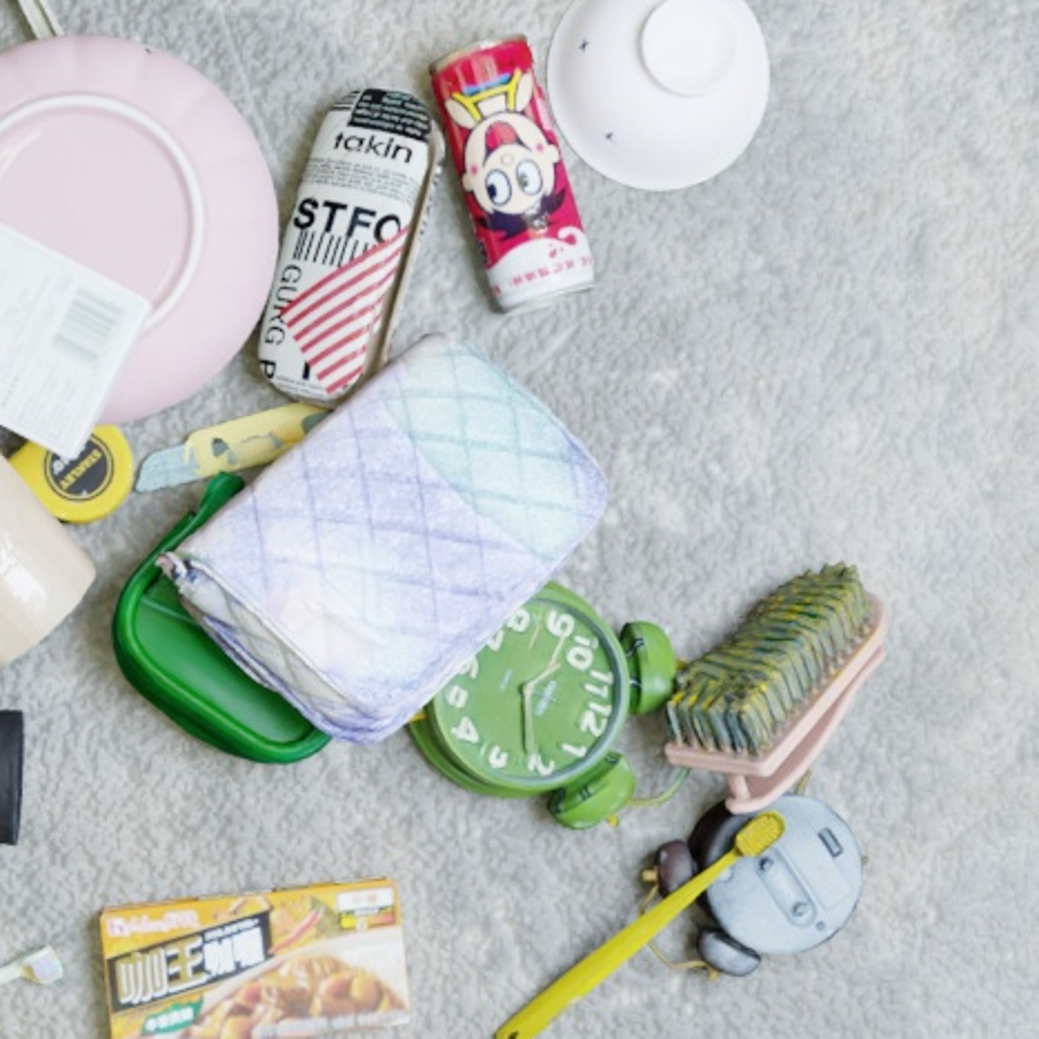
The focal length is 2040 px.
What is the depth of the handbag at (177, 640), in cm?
102.9
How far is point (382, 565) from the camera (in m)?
0.94
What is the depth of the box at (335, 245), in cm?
104.3
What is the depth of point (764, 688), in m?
1.00
